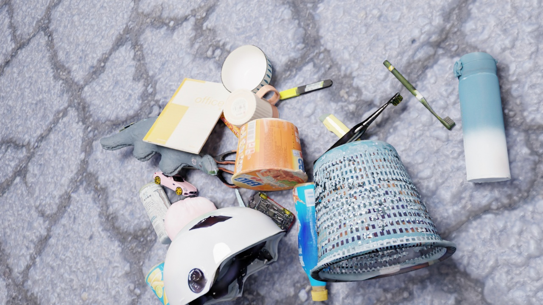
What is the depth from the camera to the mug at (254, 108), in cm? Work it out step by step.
Edge pixels: (223, 112), (279, 98)
Real size across the view ≈ 12.4 cm
Size in pixels = √((279 − 223)² + (112 − 98)²) = 58 px
Focal length ≈ 390 px
Distance from the camera = focal length × real size / size in pixels = 390 × 12.4 / 58 = 83.4 cm
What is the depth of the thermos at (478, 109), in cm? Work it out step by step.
Edge pixels: (473, 52), (489, 182)
Real size across the view ≈ 22.1 cm
Size in pixels = √((489 − 473)² + (182 − 52)²) = 131 px
Distance from the camera = focal length × real size / size in pixels = 390 × 22.1 / 131 = 65.8 cm
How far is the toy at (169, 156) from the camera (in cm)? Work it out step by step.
Edge pixels: (119, 132), (217, 173)
Real size across the view ≈ 25.2 cm
Size in pixels = √((217 − 119)² + (173 − 132)²) = 106 px
Distance from the camera = focal length × real size / size in pixels = 390 × 25.2 / 106 = 92.7 cm
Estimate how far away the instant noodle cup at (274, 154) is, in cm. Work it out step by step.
Edge pixels: (231, 177), (307, 177)
Real size across the view ≈ 15.3 cm
Size in pixels = 307 − 231 = 76 px
Distance from the camera = focal length × real size / size in pixels = 390 × 15.3 / 76 = 78.5 cm
